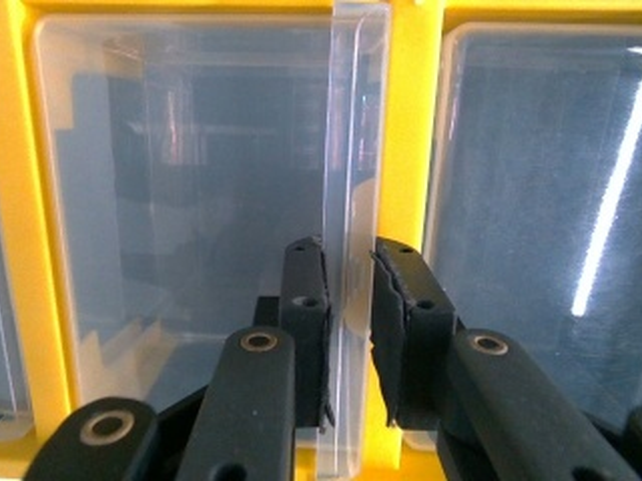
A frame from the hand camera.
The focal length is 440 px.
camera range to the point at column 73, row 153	8.7 cm
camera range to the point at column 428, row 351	7.1 cm
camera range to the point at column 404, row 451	10.6 cm
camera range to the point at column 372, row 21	7.7 cm
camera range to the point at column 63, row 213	8.9 cm
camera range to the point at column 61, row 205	8.8 cm
